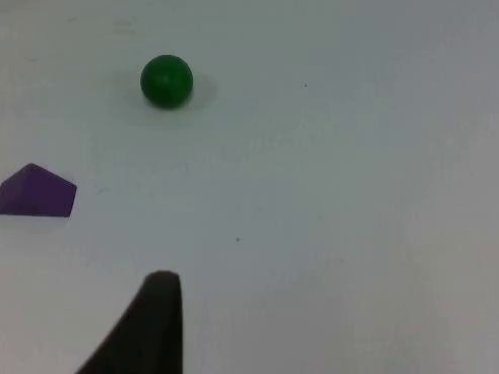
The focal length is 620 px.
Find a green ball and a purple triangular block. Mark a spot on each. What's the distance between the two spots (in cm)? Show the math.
Green ball: at (166, 78), depth: about 50.5 cm
Purple triangular block: at (35, 191), depth: about 45.6 cm
Offset across the image: about 12.8 cm
Depth offset = 50.5 - 45.6 = 4.9 cm
Straight-line distance = sqrt(offset across the image^2 + depth offset^2) = sqrt(12.8^2 + 4.9^2) = 13.7 cm
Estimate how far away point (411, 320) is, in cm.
40.5
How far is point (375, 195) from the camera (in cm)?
47.1
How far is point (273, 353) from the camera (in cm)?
39.2
